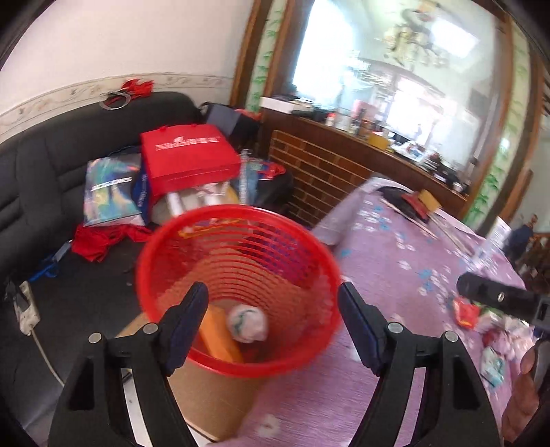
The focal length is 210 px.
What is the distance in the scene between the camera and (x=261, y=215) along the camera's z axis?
27.3cm

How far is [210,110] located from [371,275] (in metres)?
1.03

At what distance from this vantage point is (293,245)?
27.0 cm

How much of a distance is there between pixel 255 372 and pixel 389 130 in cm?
116.6

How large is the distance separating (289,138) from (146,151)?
718 millimetres

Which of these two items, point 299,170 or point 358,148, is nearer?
point 358,148

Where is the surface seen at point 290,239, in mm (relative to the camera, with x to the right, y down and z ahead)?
(23, 14, 271)

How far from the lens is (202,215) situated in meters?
0.24

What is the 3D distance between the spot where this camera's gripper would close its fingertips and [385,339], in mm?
79

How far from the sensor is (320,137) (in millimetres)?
949

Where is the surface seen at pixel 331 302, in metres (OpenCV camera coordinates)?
(0.060, 0.075, 0.200)

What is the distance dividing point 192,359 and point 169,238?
0.433ft

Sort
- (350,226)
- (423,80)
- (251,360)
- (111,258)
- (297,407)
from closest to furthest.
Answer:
(297,407) < (251,360) < (350,226) < (111,258) < (423,80)

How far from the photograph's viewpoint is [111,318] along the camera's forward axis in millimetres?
399

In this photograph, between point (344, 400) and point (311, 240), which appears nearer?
point (344, 400)

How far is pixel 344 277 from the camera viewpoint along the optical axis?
0.27 metres

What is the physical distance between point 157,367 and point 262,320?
0.757ft

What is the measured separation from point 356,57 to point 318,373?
53.43 inches

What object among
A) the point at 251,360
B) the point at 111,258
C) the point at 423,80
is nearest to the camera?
the point at 251,360

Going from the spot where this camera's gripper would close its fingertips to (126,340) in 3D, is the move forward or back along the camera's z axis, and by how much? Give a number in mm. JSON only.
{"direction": "back", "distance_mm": 70}

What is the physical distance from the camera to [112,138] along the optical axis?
2.059 feet

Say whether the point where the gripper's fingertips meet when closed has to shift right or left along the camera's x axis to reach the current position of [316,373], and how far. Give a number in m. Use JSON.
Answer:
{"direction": "right", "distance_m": 0.039}

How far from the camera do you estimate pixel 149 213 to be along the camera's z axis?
707 millimetres

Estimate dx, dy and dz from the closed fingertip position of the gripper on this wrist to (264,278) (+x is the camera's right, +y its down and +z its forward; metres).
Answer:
(-0.013, 0.035, 0.161)

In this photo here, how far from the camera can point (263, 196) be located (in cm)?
91.5

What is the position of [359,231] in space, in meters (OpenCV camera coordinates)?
(0.159, 0.004, 0.368)
